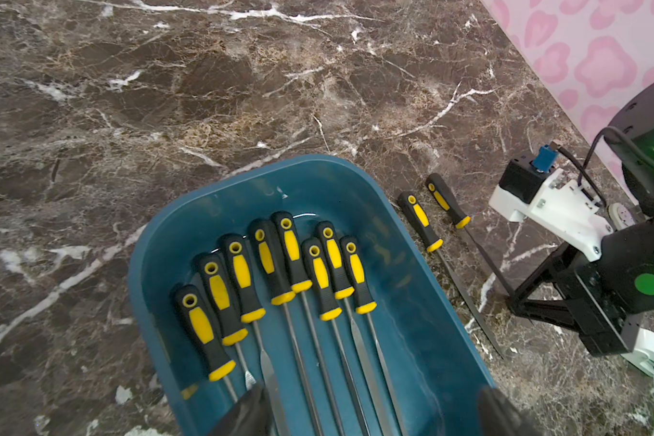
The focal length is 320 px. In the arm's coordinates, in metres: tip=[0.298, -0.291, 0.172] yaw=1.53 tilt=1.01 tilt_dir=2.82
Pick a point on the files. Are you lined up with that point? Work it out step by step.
Files: pixel (290, 255)
Going straight down, the gripper lands at: (281, 405)
Gap right in the image ≈ -0.008 m, ignoring height (the point only appears right of the landing spot because of the viewpoint)
Gap up in the image ≈ 0.096 m
Image right, in the arm's axes = (cos(yaw), sin(yaw)) = (cos(1.53), sin(1.53)) = (0.041, 0.999)
Image up, in the arm's axes = (-sin(yaw), cos(yaw)) = (-0.999, 0.041)
Move = gap right * image right + gap up * image up = -0.008 * (0.041, 0.999) + 0.096 * (-0.999, 0.041) = (-0.096, -0.004) m
New position = tip + move = (0.298, -0.291) + (-0.096, -0.004) = (0.202, -0.295) m
Length of the move = sqrt((-0.096)^2 + (-0.004)^2) = 0.096 m
Lined up (within 0.02 m)? 0.096 >= 0.02, so no
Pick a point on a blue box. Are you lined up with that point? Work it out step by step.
Blue box: pixel (161, 255)
Going straight down, the gripper lands at: (281, 405)
Gap right in the image ≈ -0.087 m
Gap up in the image ≈ 0.075 m
Image right, in the arm's axes = (cos(yaw), sin(yaw)) = (cos(1.53), sin(1.53)) = (0.041, 0.999)
Image up, in the arm's axes = (-sin(yaw), cos(yaw)) = (-0.999, 0.041)
Move = gap right * image right + gap up * image up = -0.087 * (0.041, 0.999) + 0.075 * (-0.999, 0.041) = (-0.078, -0.084) m
New position = tip + move = (0.298, -0.291) + (-0.078, -0.084) = (0.220, -0.375) m
Length of the move = sqrt((-0.078)^2 + (-0.084)^2) = 0.115 m
Lined up (within 0.02 m)? 0.115 >= 0.02, so no
